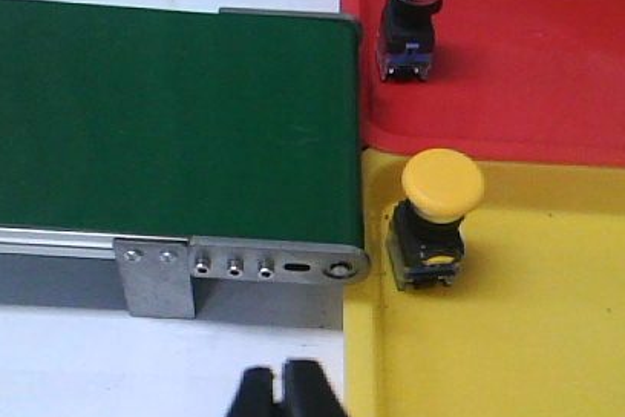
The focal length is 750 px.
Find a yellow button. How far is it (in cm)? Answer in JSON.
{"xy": [443, 181], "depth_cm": 34.3}
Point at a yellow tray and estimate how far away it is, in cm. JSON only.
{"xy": [569, 402], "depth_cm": 36.2}
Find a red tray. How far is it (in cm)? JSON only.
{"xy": [604, 28], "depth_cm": 52.1}
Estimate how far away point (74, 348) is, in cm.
37.3
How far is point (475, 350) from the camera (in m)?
0.376
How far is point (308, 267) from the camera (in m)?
0.337
